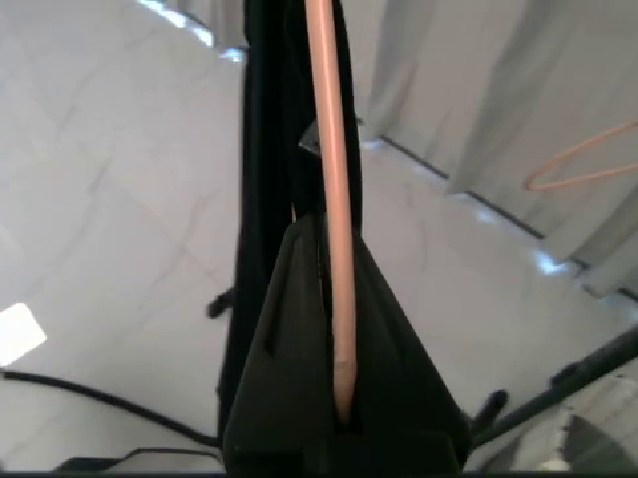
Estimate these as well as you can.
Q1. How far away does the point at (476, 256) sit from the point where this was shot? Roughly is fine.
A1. From the viewpoint of this photo, the point at (476, 256) is 57in away.

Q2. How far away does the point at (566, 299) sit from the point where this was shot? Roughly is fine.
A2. From the viewpoint of this photo, the point at (566, 299) is 55in away.

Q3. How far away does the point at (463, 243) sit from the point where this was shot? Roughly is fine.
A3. From the viewpoint of this photo, the point at (463, 243) is 58in away.

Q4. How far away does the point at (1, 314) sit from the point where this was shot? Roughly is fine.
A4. From the viewpoint of this photo, the point at (1, 314) is 45in away.

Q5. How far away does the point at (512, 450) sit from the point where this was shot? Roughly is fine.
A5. From the viewpoint of this photo, the point at (512, 450) is 33in away.

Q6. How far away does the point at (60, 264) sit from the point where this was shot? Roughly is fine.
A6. From the viewpoint of this photo, the point at (60, 264) is 49in away.

